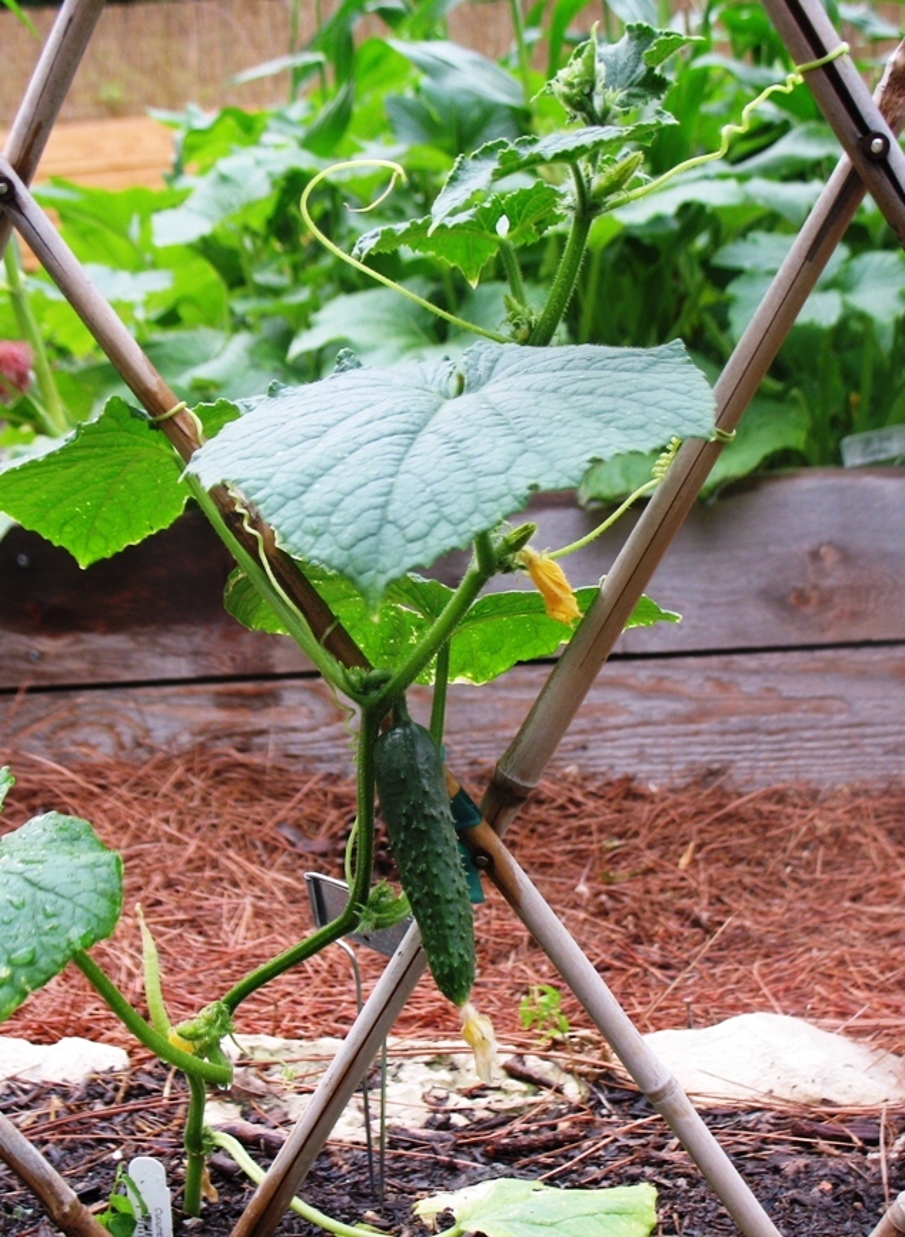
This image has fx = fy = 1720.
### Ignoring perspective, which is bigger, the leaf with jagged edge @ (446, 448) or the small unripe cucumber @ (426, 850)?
The leaf with jagged edge.

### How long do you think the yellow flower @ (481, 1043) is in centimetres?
3.1 centimetres.

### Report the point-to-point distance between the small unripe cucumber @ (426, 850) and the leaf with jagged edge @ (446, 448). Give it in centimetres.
14.6 centimetres.

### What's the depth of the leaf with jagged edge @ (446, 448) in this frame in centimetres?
51.6 centimetres.

